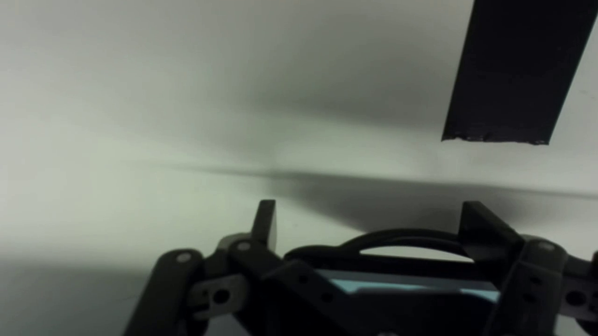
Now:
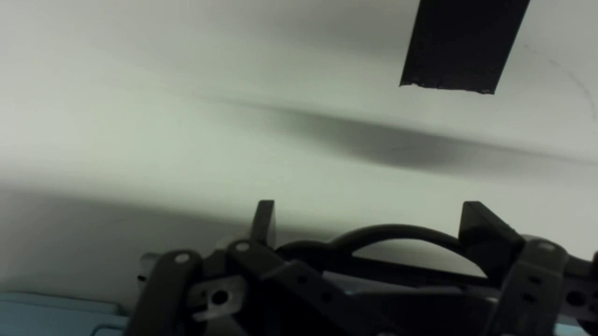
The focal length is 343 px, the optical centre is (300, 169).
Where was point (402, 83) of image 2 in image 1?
[444, 138]
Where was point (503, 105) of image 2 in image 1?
[558, 156]
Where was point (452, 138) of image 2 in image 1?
[500, 193]
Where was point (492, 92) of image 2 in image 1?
[546, 143]
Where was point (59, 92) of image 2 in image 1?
[65, 160]
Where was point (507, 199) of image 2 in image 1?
hidden
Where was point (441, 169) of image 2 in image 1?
hidden
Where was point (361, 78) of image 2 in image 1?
[399, 133]
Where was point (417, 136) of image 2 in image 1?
[461, 192]
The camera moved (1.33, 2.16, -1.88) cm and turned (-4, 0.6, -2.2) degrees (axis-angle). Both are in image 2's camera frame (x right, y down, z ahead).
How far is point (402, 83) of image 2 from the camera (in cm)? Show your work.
Same point in image 1: (444, 138)
Lens distortion: small
Without the rotation = (444, 138) rotated by (4, -0.6, 2.2) degrees = (443, 119)
Disparity in x = 443 − 402 = 41 px
Pixels from centre = 443 − 300 = 143 px
Depth = (focal length × move right − pixels from centre × move ahead) ÷ disparity = (343 × 1.33 − 143 × (-1.88)) ÷ 41 = (456.19 − (-268.84)) ÷ 41 = 725.03 ÷ 41 = 17.7 cm
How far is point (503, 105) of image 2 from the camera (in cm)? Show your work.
Same point in image 1: (558, 156)
Lens distortion: small
Without the rotation = (558, 156) rotated by (4, -0.6, 2.2) degrees = (554, 142)
Disparity in x = 554 − 503 = 51 px
Pixels from centre = 554 − 300 = 254 px
Depth = (focal length × move right − pixels from centre × move ahead) ÷ disparity = (343 × 1.33 − 254 × (-1.88)) ÷ 51 = (456.19 − (-477.52)) ÷ 51 = 933.71 ÷ 51 = 18.3 cm
